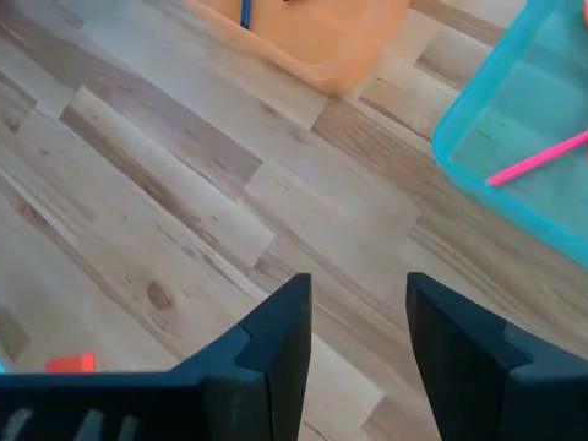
Estimate, in the real 3D scene, the distance from the light green-teal bin near x=502, y=184 to the spot at pixel x=581, y=201. A rough figure will do.

Approx. 2 inches.

Find the distance between the light green-teal bin near x=502, y=184 and the camera. A rough figure will do.

Approx. 11 inches.

Verify: the spot at pixel x=49, y=128 has smaller depth from the camera than the spot at pixel x=484, y=172.

No.

How much is the distance from the spot at pixel x=459, y=396 to the spot at pixel x=194, y=150? A rough figure will do.

Approx. 14 inches.

